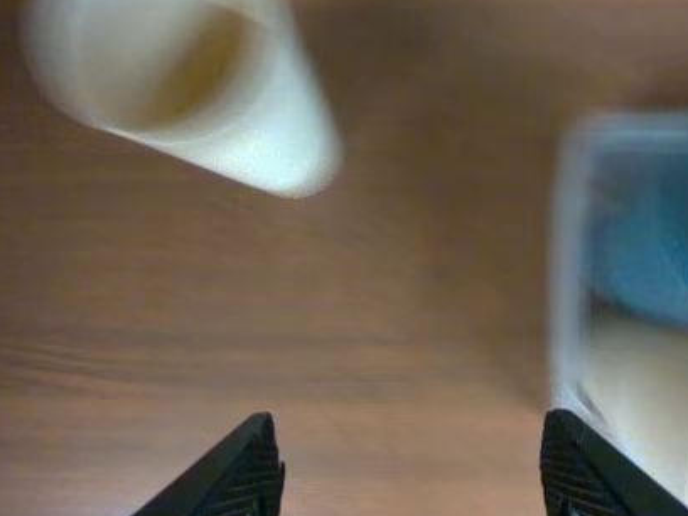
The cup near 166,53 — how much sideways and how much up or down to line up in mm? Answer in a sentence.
To aim the arm at the cup near 166,53, jog it 112 mm left and 43 mm up.
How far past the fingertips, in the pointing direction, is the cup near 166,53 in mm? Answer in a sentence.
Looking down the gripper's axis, the fingertips are behind the cup near 166,53 by 185 mm.
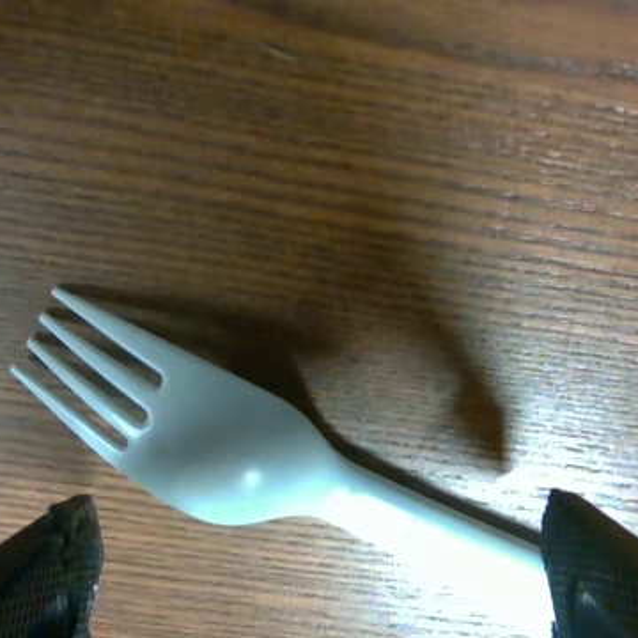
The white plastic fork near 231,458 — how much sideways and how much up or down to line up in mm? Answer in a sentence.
To aim the arm at the white plastic fork near 231,458, jog it 12 mm left and 11 mm up.
